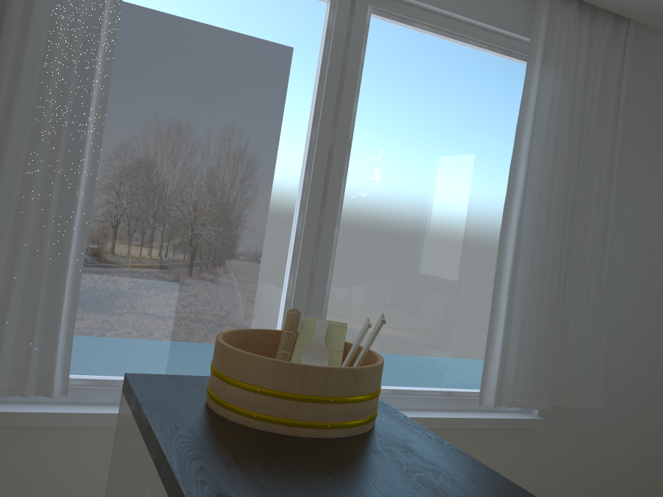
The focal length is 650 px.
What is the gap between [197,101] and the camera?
2.67 m

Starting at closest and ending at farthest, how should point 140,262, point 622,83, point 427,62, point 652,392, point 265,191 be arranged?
point 140,262, point 265,191, point 427,62, point 622,83, point 652,392

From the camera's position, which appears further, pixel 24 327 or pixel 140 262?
pixel 140 262

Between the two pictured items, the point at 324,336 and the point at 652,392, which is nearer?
the point at 324,336

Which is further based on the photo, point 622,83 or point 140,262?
point 622,83

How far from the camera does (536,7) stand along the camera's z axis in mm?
3212

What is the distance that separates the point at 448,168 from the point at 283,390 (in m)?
2.16

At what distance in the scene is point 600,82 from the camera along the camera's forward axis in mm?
3369

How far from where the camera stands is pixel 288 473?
43.1 inches

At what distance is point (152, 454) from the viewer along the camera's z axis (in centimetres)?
118

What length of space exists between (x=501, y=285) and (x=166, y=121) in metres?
1.78

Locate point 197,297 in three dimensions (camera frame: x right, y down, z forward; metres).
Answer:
(-0.56, 0.20, 2.75)

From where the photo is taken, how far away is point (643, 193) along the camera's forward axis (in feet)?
12.0

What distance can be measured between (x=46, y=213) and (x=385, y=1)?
175 centimetres

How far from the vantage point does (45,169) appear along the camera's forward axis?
229 centimetres

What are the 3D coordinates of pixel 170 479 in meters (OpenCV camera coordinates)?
(-0.25, 0.36, 1.04)

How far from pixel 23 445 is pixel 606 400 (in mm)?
2929

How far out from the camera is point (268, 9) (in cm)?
276

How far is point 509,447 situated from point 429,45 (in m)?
2.08

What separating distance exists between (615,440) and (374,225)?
1.95 m

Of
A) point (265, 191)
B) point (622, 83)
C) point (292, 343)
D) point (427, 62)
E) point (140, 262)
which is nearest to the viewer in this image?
point (292, 343)

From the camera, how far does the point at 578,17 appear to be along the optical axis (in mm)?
3322

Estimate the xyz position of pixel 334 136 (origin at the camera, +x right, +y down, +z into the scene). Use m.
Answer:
(0.01, -0.51, 2.93)
